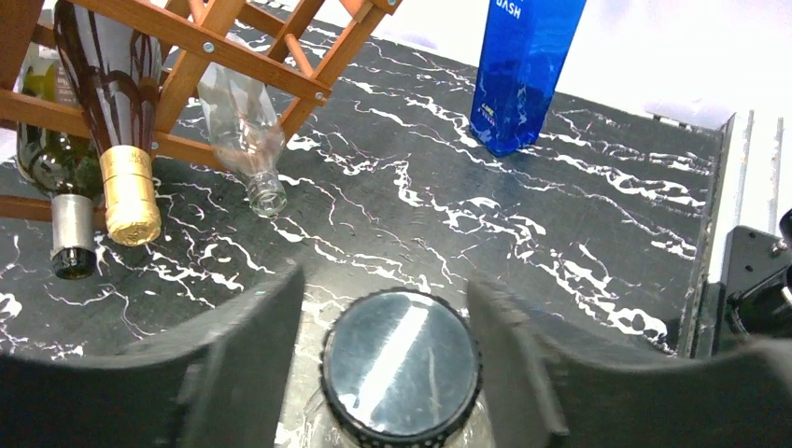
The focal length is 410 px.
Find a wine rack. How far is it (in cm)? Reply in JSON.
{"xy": [196, 35], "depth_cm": 29.8}
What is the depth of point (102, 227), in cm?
37.0
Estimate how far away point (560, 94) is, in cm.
50.7
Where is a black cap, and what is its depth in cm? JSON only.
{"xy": [75, 259], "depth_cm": 32.1}
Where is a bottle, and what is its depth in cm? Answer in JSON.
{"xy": [531, 25], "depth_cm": 33.1}
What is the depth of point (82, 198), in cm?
34.7
